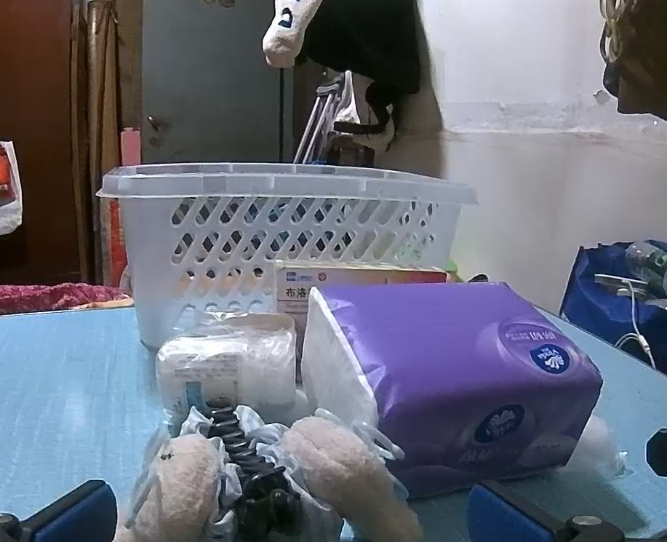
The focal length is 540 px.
- lens-to-spot at pixel 132,14 distance: 249.2 cm.
- the spot at pixel 239,184 distance from viewpoint: 34.1 cm.
- farther-by the spot at pixel 492,186 vs the spot at pixel 300,519: 109.8 cm.
- far object the spot at pixel 20,248 vs the spot at pixel 477,469: The spot at pixel 20,248.
- direct distance the spot at pixel 300,519–the spot at pixel 239,184: 23.1 cm.
- distance from camera to the spot at pixel 632,249: 82.8 cm.
- estimated 3D distance, the spot at pixel 132,14 to the spot at pixel 632,249: 262.0 cm.
- Euclidean the spot at pixel 20,248–the spot at pixel 492,186: 202.3 cm.
